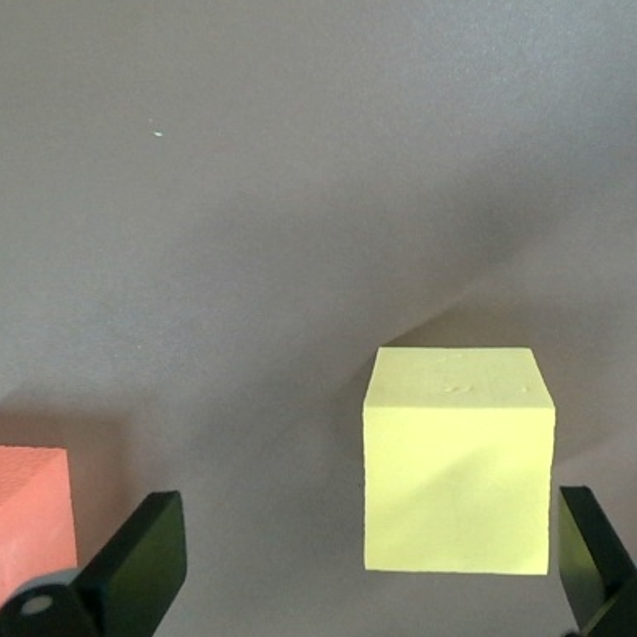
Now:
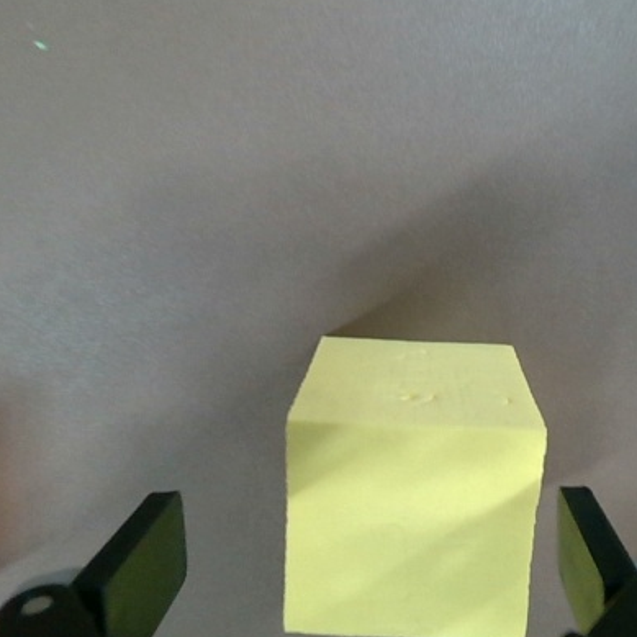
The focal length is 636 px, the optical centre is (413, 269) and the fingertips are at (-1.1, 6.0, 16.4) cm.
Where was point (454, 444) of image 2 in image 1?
[486, 421]
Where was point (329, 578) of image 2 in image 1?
[398, 527]
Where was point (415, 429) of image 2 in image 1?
[456, 411]
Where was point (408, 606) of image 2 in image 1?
[457, 547]
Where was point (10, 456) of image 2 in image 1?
[136, 451]
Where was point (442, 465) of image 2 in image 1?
[478, 437]
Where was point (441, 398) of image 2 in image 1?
[475, 389]
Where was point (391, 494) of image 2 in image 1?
[441, 461]
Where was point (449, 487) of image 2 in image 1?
[484, 453]
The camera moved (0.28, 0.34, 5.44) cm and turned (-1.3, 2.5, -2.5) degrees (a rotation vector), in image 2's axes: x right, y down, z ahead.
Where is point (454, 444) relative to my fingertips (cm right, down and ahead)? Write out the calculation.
Same point in image 1: (486, 421)
Lens distortion: small
With the camera's turn undone = (486, 421) rotated by (1.3, -2.5, 2.5) degrees = (451, 408)
Shift in y = 408 - 444 = -36 px
Pixels from centre = 408 - 269 = 139 px
Depth = (focal length × move down - pixels from centre × move ahead) / shift = (636 × 0.34 - 139 × 5.44) / (-36) = (216.24 - 756.16) / (-36) = -539.92 / (-36) = 15.0 cm
Right of the camera = (x - centre x) × depth / focal length = (454 - 413) × 15.0 / 636 = 1.0 cm
Down from the camera = (y - centre y) × depth / focal length = (444 - 269) × 15.0 / 636 = 4.1 cm
Offset = (right, down, depth) - fingertips = (1.0, 4.1, 15.0) - (-1.1, 6.0, 16.4) = (2.1, -1.9, -1.4) cm
Between the fingers? no
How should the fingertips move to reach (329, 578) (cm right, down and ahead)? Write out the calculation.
Same point in image 1: (398, 527)
Lens distortion: small
With the camera's turn undone = (398, 527) rotated by (1.3, -2.5, 2.5) degrees = (360, 509)
Shift in y = 509 - 578 = -69 px
Pixels from centre = 509 - 269 = 240 px
Depth = (focal length × move down - pixels from centre × move ahead) / shift = (636 × 0.34 - 240 × 5.44) / (-69) = (216.24 - 1305.6) / (-69) = -1089.36 / (-69) = 15.8 cm
Right of the camera = (x - centre x) × depth / focal length = (329 - 413) × 15.8 / 636 = -2.1 cm
Down from the camera = (y - centre y) × depth / focal length = (578 - 269) × 15.8 / 636 = 7.7 cm
Offset = (right, down, depth) - fingertips = (-2.1, 7.7, 15.8) - (-1.1, 6.0, 16.4) = (-1.0, 1.7, -0.6) cm
Between the fingers? maybe
